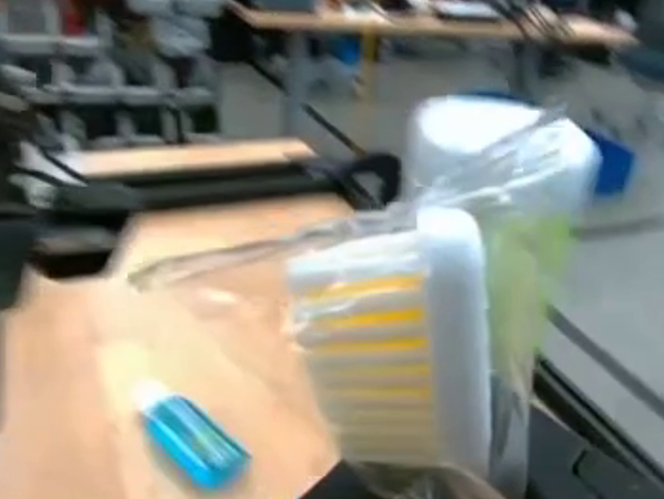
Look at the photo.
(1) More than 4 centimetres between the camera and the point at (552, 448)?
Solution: Yep.
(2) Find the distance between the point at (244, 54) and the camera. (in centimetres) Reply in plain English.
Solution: The z-distance from the camera to the point at (244, 54) is 390.0 centimetres.
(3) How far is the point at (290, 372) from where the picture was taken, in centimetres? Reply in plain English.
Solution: The point at (290, 372) has a depth from the camera of 47.4 centimetres.
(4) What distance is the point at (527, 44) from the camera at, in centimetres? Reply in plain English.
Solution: The z-distance from the camera to the point at (527, 44) is 296.7 centimetres.
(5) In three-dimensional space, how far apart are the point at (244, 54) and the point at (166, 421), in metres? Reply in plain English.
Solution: A string stretched from the point at (244, 54) to the point at (166, 421) would measure 3.756 metres.
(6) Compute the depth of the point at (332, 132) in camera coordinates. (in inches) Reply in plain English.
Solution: Measured from the camera, the point at (332, 132) is 122.9 inches away.
